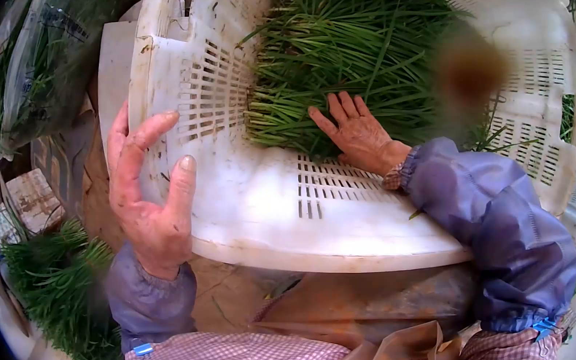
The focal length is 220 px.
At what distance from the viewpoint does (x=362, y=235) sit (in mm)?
197

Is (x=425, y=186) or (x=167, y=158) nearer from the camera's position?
(x=167, y=158)

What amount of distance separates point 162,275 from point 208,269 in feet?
1.783

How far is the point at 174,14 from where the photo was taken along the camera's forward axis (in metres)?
0.140

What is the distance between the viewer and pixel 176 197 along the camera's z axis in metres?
0.145

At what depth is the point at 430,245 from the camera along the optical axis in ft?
0.594

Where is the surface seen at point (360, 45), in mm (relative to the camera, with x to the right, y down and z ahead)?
(130, -245, 340)

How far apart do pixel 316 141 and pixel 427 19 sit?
37.9cm

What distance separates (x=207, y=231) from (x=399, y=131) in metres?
0.374

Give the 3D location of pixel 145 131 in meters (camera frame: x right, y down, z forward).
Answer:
(-0.099, -0.032, 0.129)

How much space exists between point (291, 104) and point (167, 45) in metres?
0.275

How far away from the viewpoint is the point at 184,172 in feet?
0.495

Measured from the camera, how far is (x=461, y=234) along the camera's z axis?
0.178 meters

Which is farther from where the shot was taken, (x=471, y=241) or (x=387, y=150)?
(x=387, y=150)

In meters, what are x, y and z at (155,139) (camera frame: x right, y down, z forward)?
(-0.096, -0.028, 0.138)

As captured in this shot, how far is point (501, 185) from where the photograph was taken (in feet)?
0.495

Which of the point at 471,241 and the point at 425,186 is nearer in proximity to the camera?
the point at 471,241

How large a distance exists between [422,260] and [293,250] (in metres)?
0.124

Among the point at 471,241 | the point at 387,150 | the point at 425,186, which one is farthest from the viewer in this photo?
the point at 387,150

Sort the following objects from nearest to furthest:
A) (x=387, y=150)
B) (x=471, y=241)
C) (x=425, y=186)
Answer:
(x=471, y=241), (x=425, y=186), (x=387, y=150)

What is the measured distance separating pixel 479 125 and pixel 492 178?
0.385m

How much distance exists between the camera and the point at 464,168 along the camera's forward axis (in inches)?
6.67

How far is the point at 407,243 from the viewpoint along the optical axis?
0.609 ft
